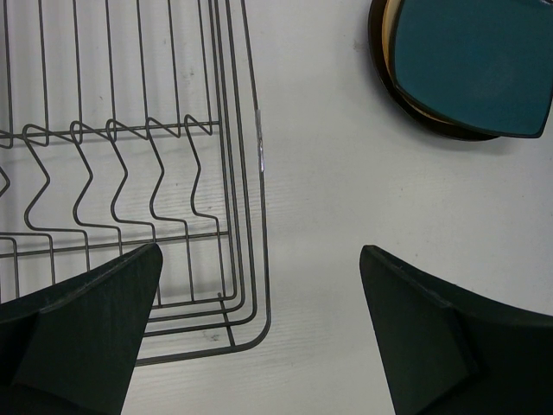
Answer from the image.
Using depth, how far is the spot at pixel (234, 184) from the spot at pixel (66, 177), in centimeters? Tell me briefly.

I get 16.5 cm.

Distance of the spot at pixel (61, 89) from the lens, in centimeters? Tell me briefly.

Roughly 33.4 cm from the viewpoint.

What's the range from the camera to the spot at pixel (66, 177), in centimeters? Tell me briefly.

Looks like 32.8 cm.

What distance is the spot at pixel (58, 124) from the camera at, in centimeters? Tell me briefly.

It's about 33.1 cm away.

